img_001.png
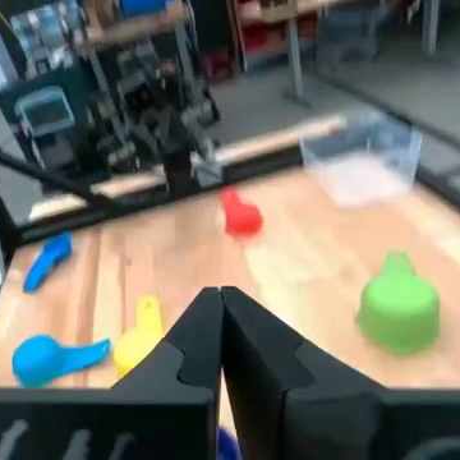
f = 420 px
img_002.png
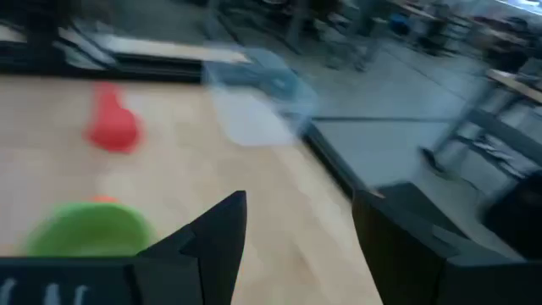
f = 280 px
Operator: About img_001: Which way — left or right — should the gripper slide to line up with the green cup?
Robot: right
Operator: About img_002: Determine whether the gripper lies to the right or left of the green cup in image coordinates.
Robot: right
